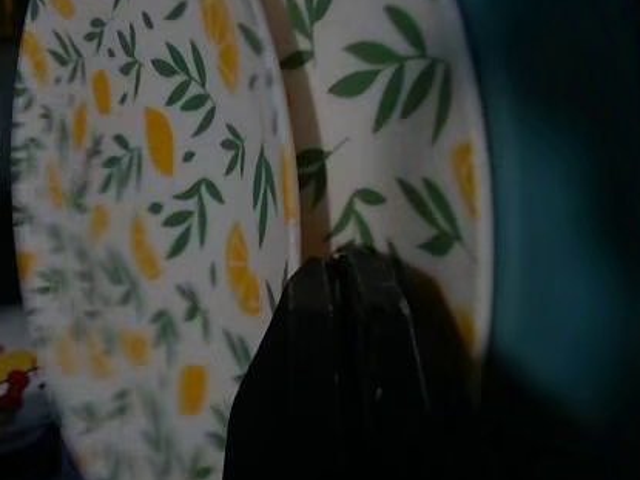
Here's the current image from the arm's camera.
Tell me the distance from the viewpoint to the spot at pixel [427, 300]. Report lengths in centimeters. around 9.6 cm
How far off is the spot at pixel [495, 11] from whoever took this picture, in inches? around 3.0 in
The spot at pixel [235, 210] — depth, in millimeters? around 152 mm
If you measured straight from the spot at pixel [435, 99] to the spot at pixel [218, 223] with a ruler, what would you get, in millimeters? around 84 mm
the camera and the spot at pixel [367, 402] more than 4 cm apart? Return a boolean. true
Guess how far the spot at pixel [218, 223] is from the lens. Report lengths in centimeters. around 15.9 cm
